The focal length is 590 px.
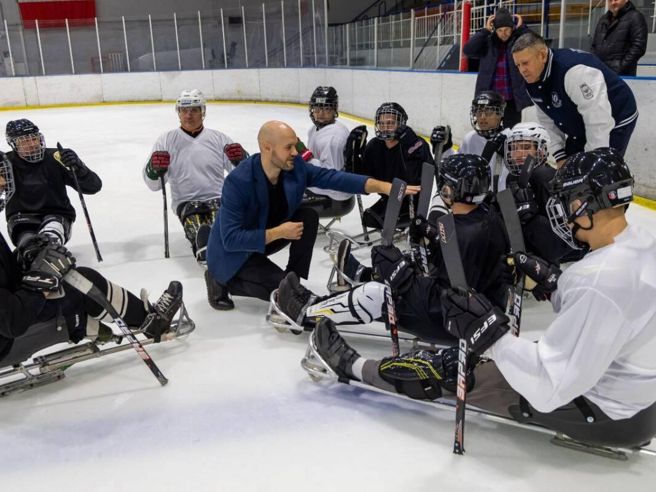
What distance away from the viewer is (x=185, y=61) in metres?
16.4

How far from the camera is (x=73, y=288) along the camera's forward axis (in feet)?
8.28

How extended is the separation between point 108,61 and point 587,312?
17.0 meters

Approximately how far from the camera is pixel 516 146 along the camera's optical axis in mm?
3044

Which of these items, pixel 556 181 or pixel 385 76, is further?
pixel 385 76

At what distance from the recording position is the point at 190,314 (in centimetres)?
335

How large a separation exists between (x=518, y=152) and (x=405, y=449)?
169cm

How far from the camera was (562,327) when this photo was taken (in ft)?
5.03

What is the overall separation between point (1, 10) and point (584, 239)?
822 inches

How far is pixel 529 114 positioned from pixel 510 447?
524 cm

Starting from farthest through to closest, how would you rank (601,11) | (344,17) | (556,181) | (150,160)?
(344,17) > (601,11) > (150,160) > (556,181)

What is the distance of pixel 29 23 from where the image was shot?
1527 centimetres

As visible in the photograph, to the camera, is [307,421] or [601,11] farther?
[601,11]

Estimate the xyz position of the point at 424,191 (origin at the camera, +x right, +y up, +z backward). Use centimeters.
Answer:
(39, 22, -238)

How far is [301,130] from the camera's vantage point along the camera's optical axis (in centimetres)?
1019

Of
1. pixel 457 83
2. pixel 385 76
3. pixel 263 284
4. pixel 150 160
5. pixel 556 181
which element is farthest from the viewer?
pixel 385 76

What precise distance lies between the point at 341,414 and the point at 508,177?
167 cm

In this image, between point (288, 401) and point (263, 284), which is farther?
point (263, 284)

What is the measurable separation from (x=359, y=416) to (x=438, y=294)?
600 mm

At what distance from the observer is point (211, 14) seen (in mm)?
16277

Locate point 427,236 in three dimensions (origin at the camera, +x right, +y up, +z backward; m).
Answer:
(0.45, 0.04, -2.67)

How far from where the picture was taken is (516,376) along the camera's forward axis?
1.66 meters

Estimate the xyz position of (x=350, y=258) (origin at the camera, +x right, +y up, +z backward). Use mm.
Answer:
(128, -70, -3369)
